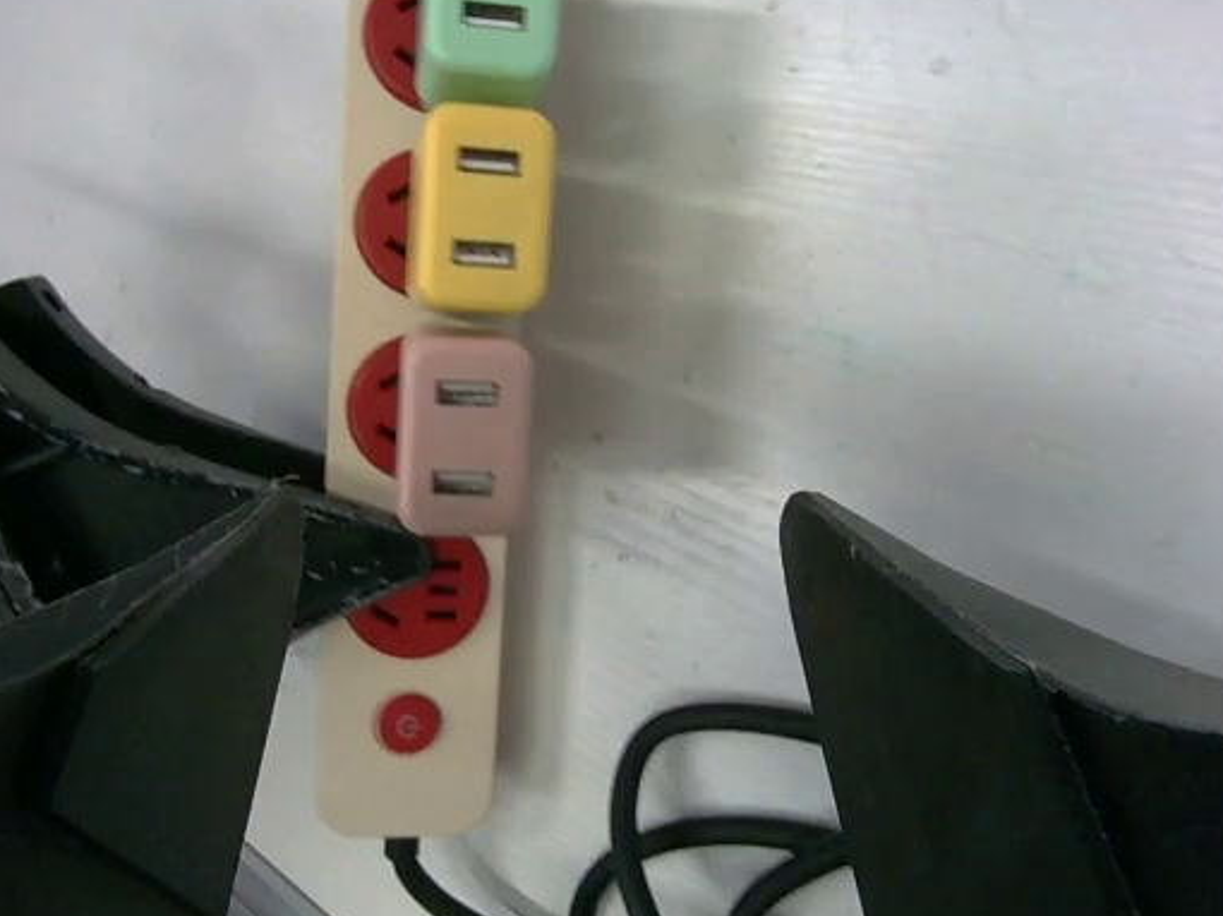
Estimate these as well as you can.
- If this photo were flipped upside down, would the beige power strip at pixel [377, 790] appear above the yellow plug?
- Yes.
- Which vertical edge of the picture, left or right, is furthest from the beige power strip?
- Right.
